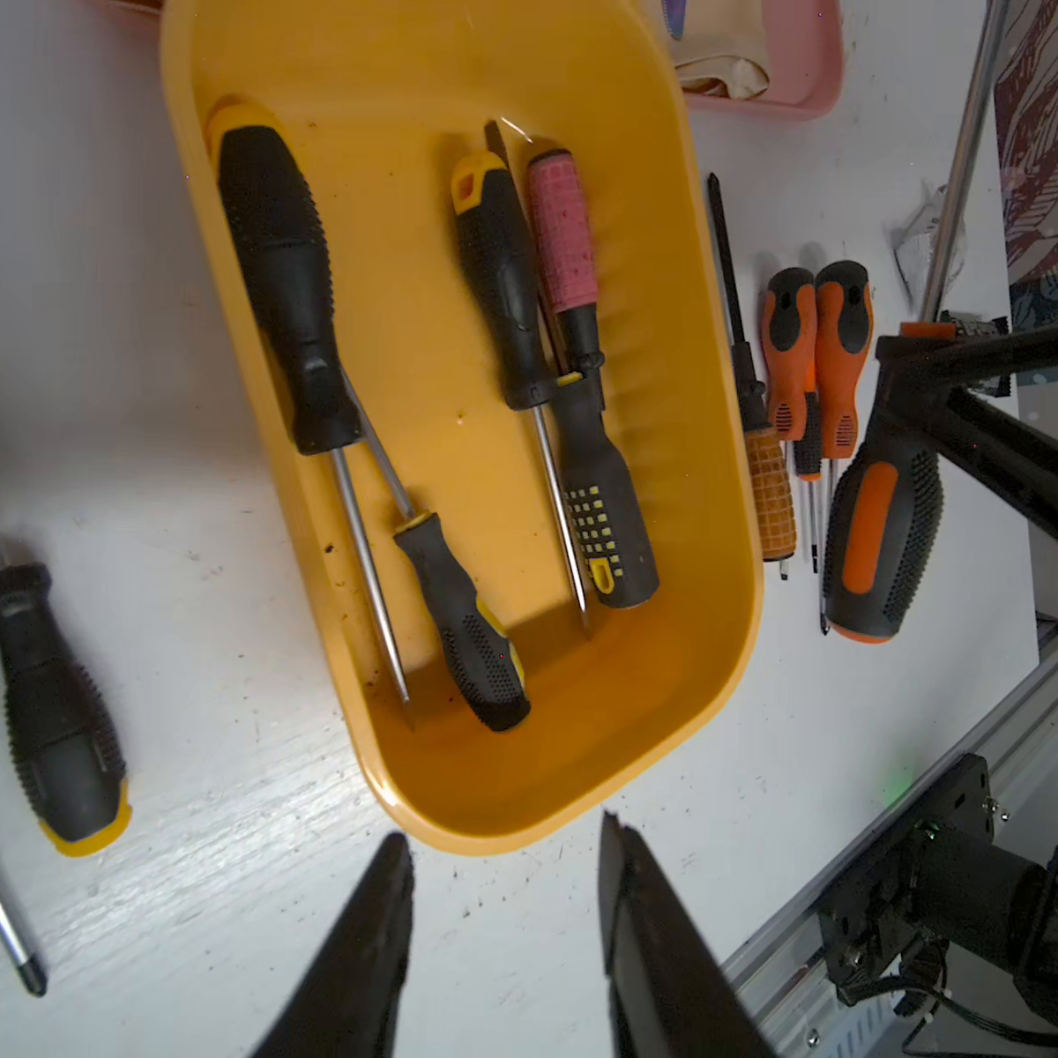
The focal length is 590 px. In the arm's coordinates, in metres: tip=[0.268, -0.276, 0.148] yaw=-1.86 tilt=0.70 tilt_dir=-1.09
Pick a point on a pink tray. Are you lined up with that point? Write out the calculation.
Pink tray: at (808, 60)
Spot straight below the gripper: (371, 727)
Offset right in the picture ≈ 0.266 m
Offset up in the picture ≈ 0.289 m
Picture right, in the arm's axes = (cos(yaw), sin(yaw)) = (cos(-1.86), sin(-1.86)) = (-0.285, -0.958)
Picture up, in the arm's axes = (-sin(yaw), cos(yaw)) = (0.958, -0.285)
Move = offset right * picture right + offset up * picture up = 0.266 * (-0.285, -0.958) + 0.289 * (0.958, -0.285) = (0.201, -0.337) m
New position = tip + move = (0.268, -0.276) + (0.201, -0.337) = (0.469, -0.613) m
Distance to move = sqrt(0.201^2 + (-0.337)^2) = 0.392 m
Lined up (within 0.02 m)? 0.392 >= 0.02, so no
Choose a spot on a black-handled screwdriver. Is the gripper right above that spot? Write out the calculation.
Black-handled screwdriver: at (261, 182)
Spot straight below the gripper: (371, 727)
Offset right in the picture ≈ -0.022 m
Offset up in the picture ≈ 0.140 m
Picture right, in the arm's axes = (cos(yaw), sin(yaw)) = (cos(-1.86), sin(-1.86)) = (-0.285, -0.958)
Picture up, in the arm's axes = (-sin(yaw), cos(yaw)) = (0.958, -0.285)
Move = offset right * picture right + offset up * picture up = -0.022 * (-0.285, -0.958) + 0.140 * (0.958, -0.285) = (0.140, -0.019) m
New position = tip + move = (0.268, -0.276) + (0.140, -0.019) = (0.408, -0.295) m
Distance to move = sqrt(0.140^2 + (-0.019)^2) = 0.141 m
Lined up (within 0.02 m)? 0.141 >= 0.02, so no
